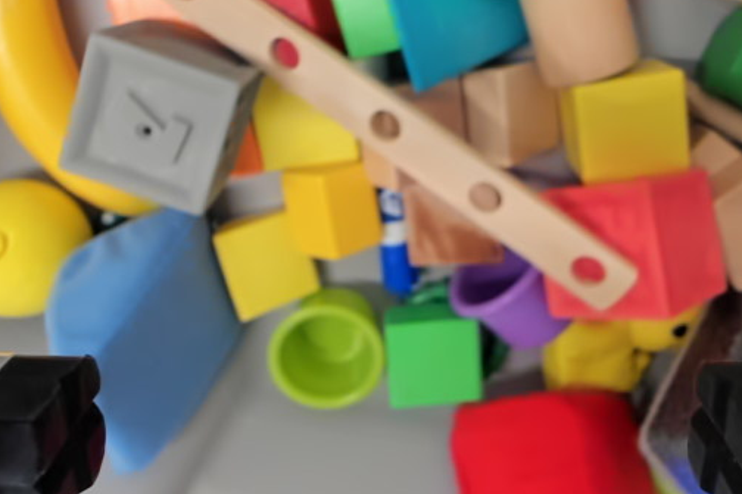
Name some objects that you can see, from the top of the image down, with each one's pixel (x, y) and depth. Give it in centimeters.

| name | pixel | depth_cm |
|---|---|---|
| gray cube | [162, 112] | 27.8 |
| yellow block | [635, 124] | 31.5 |
| yellow block | [290, 133] | 33.5 |
| yellow block | [331, 210] | 33.0 |
| red block | [666, 225] | 29.3 |
| yellow block | [264, 271] | 35.4 |
| purple cup | [508, 297] | 32.4 |
| blue block | [147, 299] | 30.5 |
| green plastic cup | [329, 353] | 38.8 |

